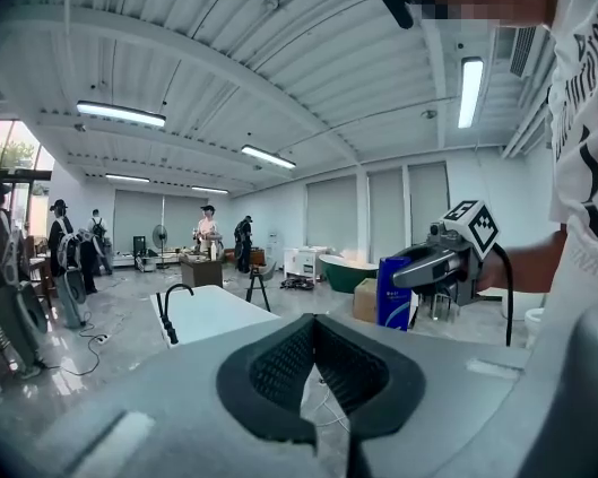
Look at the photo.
The z-distance from the camera to the spot at [403, 130] is 7.5 feet.
Measured point to point, the spot at [271, 149] and the spot at [403, 130] are 8.5 feet apart.
Of the spot at [301, 181] and the spot at [165, 145], the more distant from the viewpoint is the spot at [301, 181].
